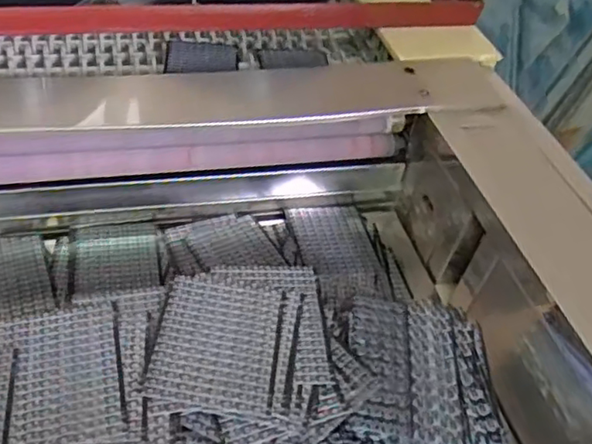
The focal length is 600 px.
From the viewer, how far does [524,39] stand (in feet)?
6.95

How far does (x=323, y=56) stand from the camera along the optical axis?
2.861 ft

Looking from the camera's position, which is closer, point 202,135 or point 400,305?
point 400,305

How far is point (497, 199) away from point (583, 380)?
19.2 cm

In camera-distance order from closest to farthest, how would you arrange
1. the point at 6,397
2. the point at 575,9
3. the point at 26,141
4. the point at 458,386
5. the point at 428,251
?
the point at 6,397, the point at 458,386, the point at 26,141, the point at 428,251, the point at 575,9

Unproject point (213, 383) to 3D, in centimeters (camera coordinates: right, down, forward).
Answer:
(-6.5, 12.5, 47.7)

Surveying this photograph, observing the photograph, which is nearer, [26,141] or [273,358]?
[273,358]

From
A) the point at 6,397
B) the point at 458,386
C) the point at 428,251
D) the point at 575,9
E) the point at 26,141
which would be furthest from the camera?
the point at 575,9

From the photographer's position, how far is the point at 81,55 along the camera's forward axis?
0.81 meters

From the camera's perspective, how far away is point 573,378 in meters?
0.57

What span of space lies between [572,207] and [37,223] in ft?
2.05

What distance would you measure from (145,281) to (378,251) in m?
0.30

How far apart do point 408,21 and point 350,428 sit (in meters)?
0.64

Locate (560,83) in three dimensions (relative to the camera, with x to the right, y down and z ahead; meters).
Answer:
(0.843, -0.446, 1.969)

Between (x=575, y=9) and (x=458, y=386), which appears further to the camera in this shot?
(x=575, y=9)

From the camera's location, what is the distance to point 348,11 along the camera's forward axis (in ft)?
3.03

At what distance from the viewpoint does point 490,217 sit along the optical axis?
65.6 cm

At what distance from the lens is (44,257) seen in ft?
2.30

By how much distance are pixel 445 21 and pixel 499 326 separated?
0.47m

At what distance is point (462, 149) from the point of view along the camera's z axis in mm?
704

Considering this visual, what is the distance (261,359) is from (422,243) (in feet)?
1.25

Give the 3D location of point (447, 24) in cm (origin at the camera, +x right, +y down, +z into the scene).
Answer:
(22.5, -29.5, 89.5)

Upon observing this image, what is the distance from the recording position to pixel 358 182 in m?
0.90
